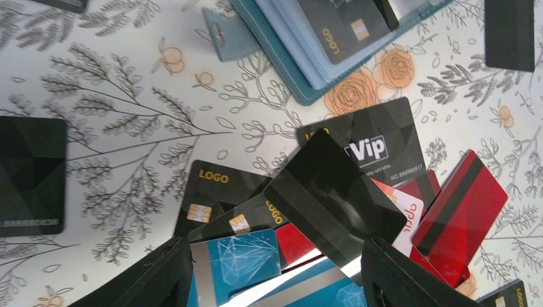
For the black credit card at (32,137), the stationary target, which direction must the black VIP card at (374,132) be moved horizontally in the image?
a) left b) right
a)

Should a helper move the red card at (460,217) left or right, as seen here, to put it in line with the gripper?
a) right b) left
b)

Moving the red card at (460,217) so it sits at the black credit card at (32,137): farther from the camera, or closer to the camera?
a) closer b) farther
a)

